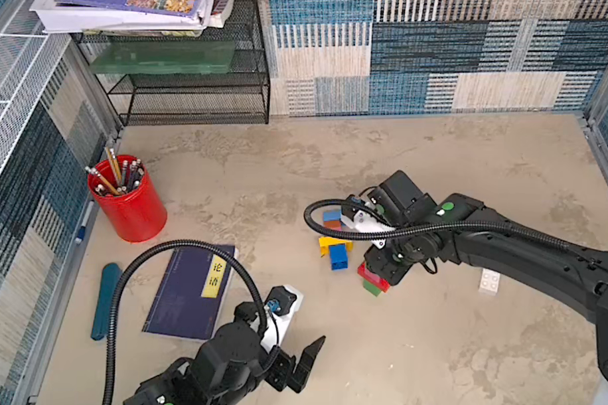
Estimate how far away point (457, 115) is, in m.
1.270
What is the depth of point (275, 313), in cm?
66.4
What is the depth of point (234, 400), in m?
0.636
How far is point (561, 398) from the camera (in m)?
0.829
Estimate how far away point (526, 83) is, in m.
1.212
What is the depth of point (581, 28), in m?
1.089
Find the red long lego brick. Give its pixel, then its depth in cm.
(385, 286), 92.4 cm
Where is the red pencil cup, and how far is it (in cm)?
(120, 184), 97.0 cm
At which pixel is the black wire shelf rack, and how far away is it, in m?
(217, 76), 1.175 m
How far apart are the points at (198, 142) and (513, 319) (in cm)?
78.2
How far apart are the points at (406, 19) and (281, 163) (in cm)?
41.9
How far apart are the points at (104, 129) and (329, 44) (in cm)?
59.5
